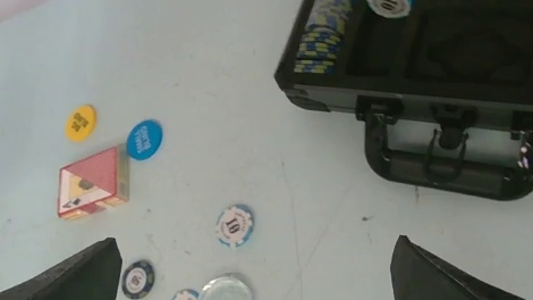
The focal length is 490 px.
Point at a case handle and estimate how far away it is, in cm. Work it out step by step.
Pixel: (479, 180)
Opposite edges: (449, 190), (456, 128)
Apparent size = √((456 - 449)² + (190 - 128)²) = 62 px
Real size ≈ 4.9 cm
Depth = focal length · real size / apparent size = 490 · 4.9 / 62 = 38.7 cm
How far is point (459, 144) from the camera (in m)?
0.386
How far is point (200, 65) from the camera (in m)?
0.581
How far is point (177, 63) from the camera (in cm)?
60.0
